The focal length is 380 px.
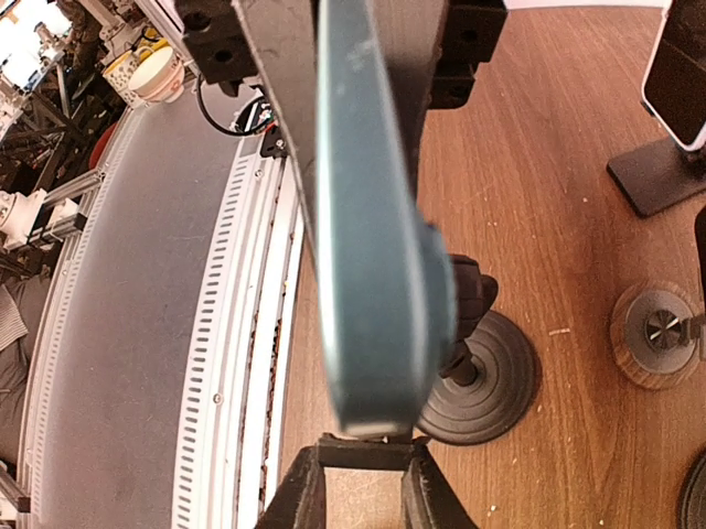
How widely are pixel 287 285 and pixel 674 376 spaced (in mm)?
369

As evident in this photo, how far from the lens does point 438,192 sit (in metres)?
0.363

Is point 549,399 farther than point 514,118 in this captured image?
No

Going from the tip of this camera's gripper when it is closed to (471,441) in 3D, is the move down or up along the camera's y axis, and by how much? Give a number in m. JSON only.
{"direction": "down", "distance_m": 0.085}

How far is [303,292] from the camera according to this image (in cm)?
36.7

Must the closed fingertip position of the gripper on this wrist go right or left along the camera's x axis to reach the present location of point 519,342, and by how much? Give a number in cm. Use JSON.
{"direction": "right", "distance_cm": 12.7}

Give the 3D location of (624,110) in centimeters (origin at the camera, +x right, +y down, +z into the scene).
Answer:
(30.2, -17.1, 32.7)

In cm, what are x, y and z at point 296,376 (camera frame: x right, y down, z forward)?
(-5.8, 10.6, 33.2)

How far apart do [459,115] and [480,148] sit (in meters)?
0.057

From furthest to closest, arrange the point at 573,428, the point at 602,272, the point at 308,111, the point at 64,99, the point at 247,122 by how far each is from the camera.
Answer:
the point at 64,99 > the point at 247,122 > the point at 602,272 > the point at 573,428 > the point at 308,111

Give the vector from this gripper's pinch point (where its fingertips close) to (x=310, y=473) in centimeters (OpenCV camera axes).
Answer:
(-1.2, -0.8, -1.9)

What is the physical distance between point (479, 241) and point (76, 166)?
3.733 meters

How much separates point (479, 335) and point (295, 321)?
0.174m

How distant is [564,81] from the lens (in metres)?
0.369

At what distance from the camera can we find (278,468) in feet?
0.981

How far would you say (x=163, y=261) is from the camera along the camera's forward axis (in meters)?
0.454

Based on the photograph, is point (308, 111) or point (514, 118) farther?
point (514, 118)

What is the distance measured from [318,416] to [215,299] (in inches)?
7.07

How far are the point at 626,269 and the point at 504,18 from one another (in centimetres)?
27.0

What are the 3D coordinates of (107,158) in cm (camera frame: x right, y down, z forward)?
(-54.9, -22.7, 67.1)

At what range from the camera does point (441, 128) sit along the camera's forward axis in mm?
396

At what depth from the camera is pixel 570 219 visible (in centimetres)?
30.4

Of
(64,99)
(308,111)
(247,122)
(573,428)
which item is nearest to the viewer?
(308,111)

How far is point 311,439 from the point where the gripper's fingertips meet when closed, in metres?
0.236

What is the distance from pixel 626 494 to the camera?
0.647 ft

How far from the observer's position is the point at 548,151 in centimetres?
34.0
